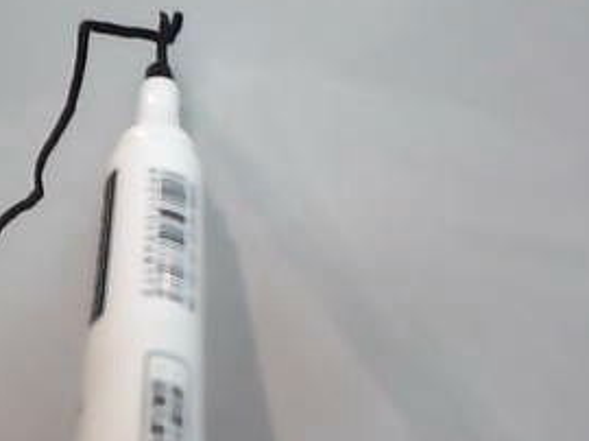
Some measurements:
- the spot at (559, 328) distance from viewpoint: 0.153 m
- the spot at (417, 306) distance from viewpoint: 0.164 m
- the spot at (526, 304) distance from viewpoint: 0.154 m
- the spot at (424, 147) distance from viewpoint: 0.155 m
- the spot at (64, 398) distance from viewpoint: 0.221 m
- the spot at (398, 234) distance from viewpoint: 0.162 m
